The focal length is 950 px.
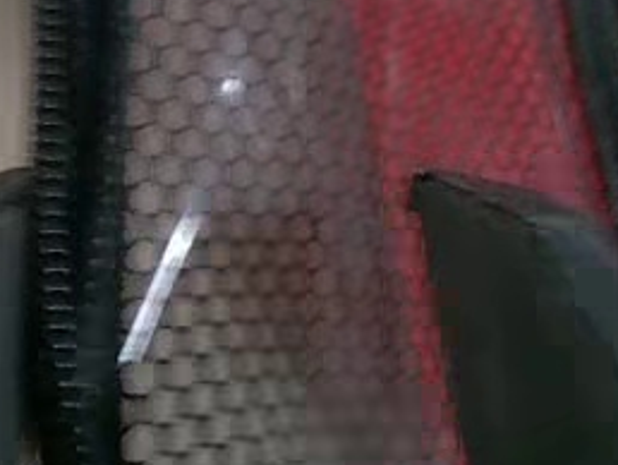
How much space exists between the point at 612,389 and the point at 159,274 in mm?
44

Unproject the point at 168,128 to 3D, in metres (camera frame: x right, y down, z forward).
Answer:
(-0.015, -0.011, 0.100)

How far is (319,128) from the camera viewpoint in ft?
0.390

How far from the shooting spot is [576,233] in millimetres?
85

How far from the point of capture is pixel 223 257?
0.103 meters

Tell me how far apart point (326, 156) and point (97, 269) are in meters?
0.041

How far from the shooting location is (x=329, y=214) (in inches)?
4.61

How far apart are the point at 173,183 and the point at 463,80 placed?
6.2cm

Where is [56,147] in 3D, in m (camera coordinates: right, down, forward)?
(-0.023, -0.008, 0.085)

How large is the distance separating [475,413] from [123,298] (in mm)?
34

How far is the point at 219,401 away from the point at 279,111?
3.5 cm

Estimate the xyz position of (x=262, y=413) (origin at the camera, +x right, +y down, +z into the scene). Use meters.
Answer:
(-0.005, 0.019, 0.104)

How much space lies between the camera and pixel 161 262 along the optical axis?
3.81 inches

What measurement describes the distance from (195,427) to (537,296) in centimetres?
3.7

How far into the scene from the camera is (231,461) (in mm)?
100

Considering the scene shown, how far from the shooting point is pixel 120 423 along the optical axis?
9.0 centimetres

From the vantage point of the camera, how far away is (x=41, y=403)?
8.4 centimetres

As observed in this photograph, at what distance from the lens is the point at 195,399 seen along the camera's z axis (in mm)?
98
